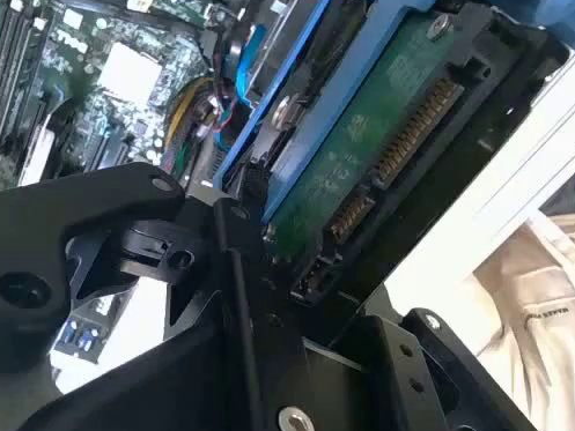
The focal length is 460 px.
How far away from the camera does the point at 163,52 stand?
1.308 ft

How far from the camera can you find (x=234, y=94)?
0.351 metres

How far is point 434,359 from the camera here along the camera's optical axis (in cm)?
10.8

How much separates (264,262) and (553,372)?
0.628 m

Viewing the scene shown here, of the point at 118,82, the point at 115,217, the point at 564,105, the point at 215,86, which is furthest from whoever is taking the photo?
the point at 564,105

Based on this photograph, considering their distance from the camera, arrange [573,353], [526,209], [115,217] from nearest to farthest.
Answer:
[115,217], [526,209], [573,353]

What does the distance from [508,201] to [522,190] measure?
0.061ft

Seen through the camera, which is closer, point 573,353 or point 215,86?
point 215,86

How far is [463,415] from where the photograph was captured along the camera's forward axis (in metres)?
0.099

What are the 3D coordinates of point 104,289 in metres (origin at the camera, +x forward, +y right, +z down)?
(0.106, -0.043, 0.017)

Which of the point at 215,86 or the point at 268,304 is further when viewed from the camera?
the point at 215,86

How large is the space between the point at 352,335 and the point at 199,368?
0.043 metres

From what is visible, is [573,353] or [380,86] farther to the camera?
[573,353]

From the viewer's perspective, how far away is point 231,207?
0.364 feet

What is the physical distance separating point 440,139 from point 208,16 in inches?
13.62

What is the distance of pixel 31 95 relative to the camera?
405 millimetres

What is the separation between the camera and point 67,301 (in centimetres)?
6.7

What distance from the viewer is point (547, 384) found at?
1.939 feet

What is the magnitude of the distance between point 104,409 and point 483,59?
0.281 ft

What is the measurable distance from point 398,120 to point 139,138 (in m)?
0.382

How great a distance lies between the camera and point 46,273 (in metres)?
0.069

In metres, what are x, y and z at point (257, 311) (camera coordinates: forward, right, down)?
(0.081, -0.005, 0.017)

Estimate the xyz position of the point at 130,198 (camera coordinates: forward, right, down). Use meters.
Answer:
(0.096, -0.034, -0.004)
